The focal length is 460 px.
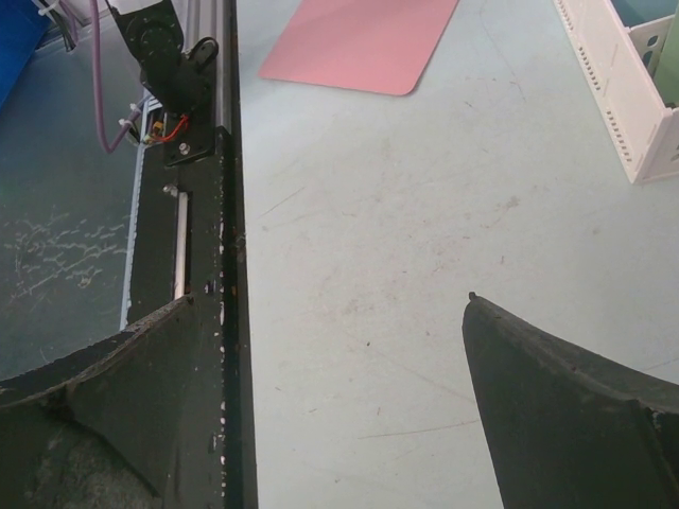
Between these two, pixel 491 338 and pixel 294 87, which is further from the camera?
pixel 294 87

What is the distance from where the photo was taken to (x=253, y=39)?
2.061 feet

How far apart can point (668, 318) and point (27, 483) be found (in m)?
0.40

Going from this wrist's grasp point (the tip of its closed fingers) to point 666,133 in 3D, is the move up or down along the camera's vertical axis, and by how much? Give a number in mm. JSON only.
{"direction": "up", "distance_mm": 103}

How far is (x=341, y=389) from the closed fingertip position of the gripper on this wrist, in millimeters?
263

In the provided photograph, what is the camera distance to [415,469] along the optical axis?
1.148ft

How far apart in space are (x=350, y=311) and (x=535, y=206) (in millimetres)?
188

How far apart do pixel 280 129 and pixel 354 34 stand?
0.15m

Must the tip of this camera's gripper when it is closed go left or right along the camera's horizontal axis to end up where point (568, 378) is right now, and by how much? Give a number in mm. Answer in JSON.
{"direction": "right", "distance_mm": 45}

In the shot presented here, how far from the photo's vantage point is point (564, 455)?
0.08 metres

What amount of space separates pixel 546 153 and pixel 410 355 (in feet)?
0.73

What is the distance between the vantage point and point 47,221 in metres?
0.61

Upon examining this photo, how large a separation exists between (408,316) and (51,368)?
334mm

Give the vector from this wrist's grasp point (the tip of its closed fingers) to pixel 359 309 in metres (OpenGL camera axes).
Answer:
(0.020, -0.033, -0.267)

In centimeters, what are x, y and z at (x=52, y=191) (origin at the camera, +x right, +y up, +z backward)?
(-40.3, 8.8, -63.3)

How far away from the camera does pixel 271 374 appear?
420mm

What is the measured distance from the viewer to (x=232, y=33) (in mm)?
665

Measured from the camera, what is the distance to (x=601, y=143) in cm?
40.5

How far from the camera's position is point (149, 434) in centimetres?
10.6

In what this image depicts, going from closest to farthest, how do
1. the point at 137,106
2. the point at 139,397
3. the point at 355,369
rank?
the point at 139,397
the point at 355,369
the point at 137,106

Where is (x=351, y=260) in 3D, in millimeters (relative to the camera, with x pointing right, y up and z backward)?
(11, -6, -440)

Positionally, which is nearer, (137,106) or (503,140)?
(503,140)

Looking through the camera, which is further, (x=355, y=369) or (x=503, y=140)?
(x=503, y=140)

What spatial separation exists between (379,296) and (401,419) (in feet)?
0.35

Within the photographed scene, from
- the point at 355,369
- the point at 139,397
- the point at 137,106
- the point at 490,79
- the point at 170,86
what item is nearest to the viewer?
the point at 139,397

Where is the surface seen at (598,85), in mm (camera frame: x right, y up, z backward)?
(233, 152, -409)

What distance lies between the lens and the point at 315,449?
38.0 cm
